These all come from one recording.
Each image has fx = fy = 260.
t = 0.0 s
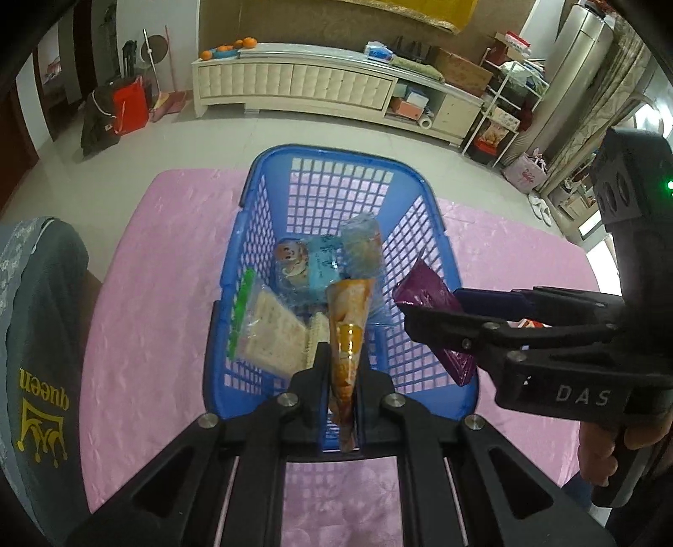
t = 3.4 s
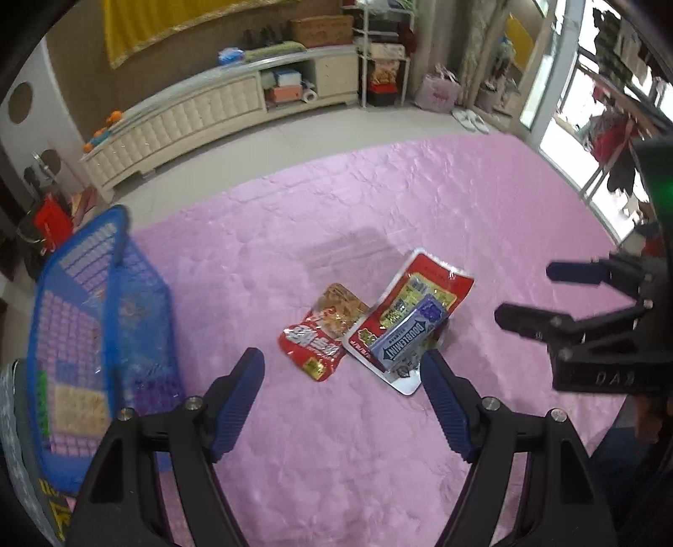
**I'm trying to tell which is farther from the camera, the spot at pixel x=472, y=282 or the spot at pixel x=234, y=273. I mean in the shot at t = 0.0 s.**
spot at pixel x=472, y=282

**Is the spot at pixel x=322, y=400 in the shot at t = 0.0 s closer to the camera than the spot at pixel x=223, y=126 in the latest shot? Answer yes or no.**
Yes

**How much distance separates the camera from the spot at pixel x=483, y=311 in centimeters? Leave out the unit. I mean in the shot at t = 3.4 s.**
24.9

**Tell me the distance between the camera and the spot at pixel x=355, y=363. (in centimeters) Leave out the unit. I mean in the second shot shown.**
22.9

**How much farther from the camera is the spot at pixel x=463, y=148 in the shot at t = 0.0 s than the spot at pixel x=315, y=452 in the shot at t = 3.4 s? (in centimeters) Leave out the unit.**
123.8

